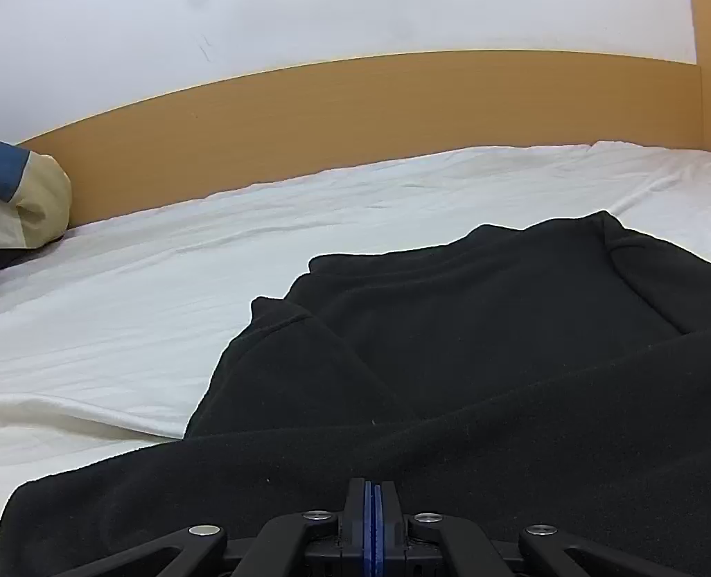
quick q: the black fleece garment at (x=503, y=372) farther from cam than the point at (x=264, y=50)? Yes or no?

no

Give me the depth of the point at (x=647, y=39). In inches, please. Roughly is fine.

about 39 inches

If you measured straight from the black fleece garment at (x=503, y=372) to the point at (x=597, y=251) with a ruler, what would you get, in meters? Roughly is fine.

about 0.21 meters

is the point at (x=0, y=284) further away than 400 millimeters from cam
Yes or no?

yes

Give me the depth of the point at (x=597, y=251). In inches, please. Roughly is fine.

about 16 inches

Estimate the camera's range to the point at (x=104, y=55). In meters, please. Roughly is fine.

about 0.90 meters

